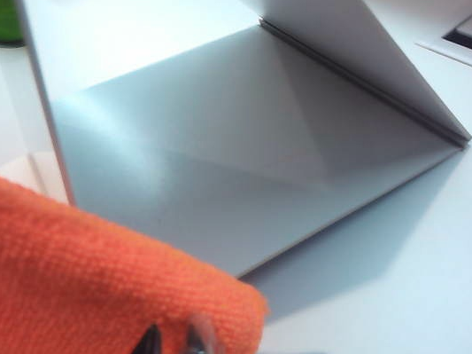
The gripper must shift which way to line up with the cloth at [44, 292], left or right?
left

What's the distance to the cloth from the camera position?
approx. 9.7 cm

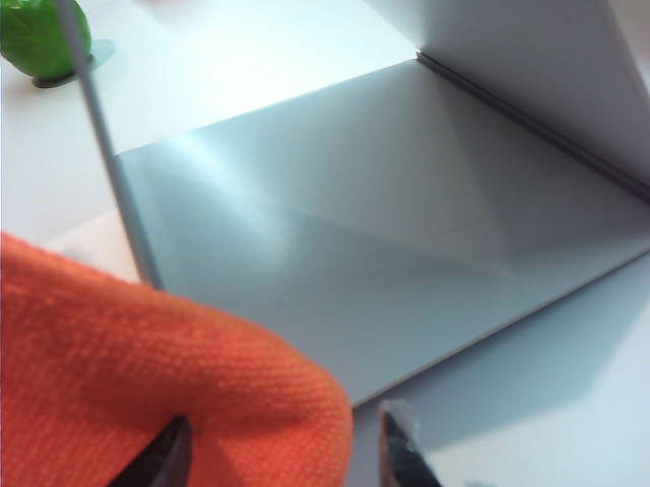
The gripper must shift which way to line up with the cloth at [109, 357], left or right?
left

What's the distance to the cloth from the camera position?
approx. 9.1 cm

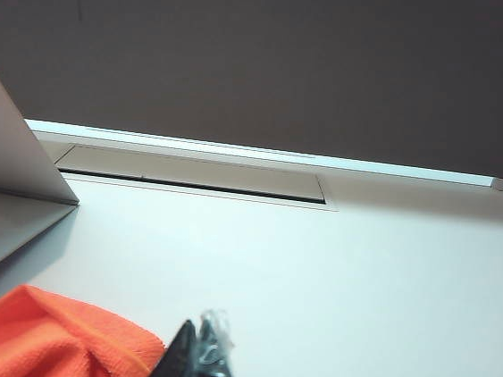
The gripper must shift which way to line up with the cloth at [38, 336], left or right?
left

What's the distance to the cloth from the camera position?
approx. 23.1 cm

